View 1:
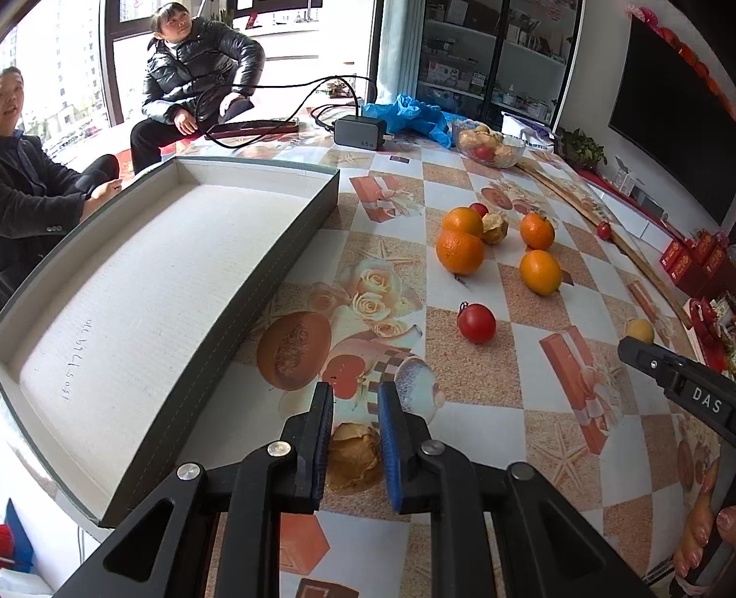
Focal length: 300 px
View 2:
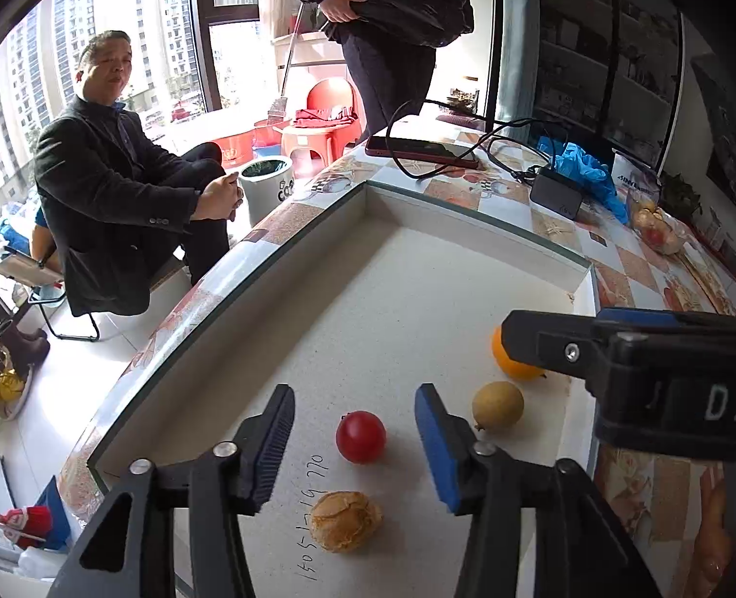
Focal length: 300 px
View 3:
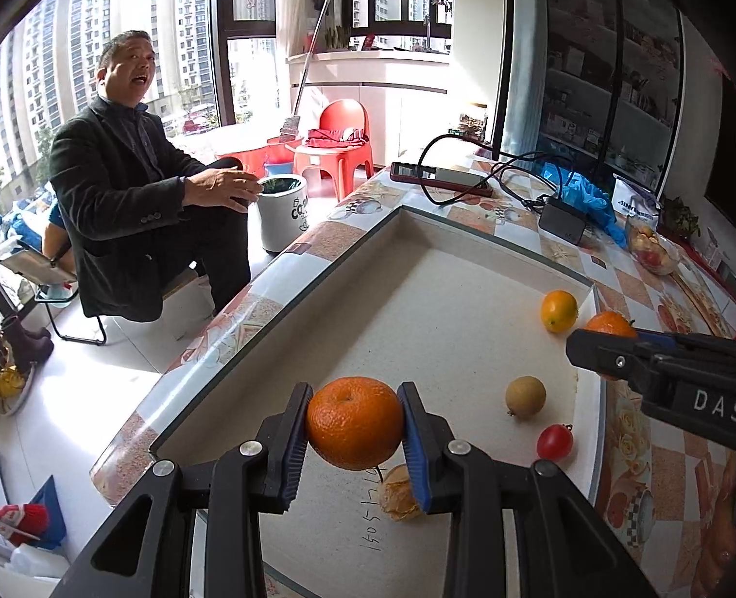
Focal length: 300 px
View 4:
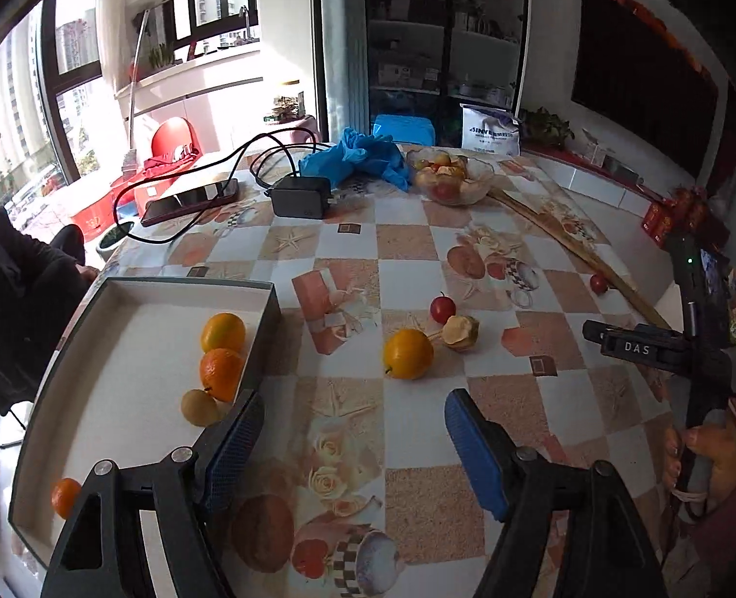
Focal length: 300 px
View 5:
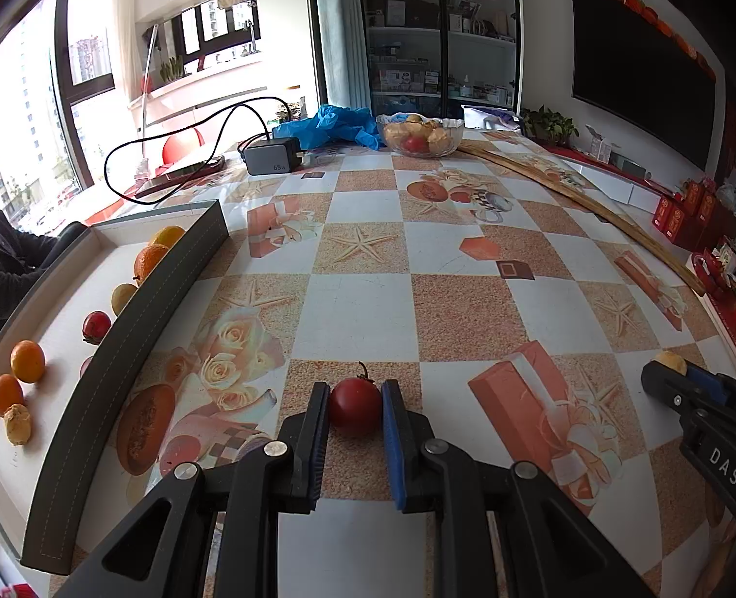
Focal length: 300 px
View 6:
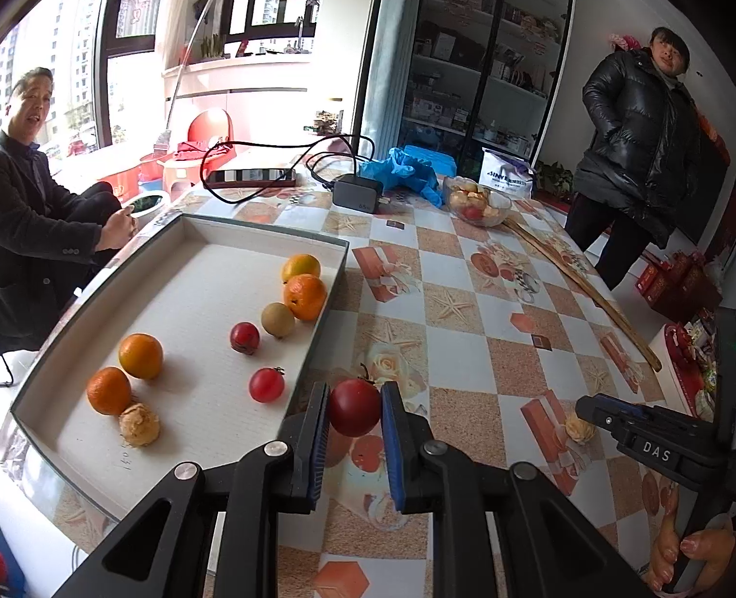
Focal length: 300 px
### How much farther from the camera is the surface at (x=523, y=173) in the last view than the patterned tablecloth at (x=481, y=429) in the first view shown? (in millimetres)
1317

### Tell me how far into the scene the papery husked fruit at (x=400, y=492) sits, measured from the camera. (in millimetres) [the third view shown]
111

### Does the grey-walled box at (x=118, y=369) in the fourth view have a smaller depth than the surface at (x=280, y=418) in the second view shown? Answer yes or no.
No

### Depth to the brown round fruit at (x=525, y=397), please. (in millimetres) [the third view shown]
148

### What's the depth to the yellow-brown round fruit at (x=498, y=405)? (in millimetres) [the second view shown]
123

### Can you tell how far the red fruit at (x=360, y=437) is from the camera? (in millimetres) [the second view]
113

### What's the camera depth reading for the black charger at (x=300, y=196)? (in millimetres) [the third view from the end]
325

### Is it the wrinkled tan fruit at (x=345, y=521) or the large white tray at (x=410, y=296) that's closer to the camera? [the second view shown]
wrinkled tan fruit

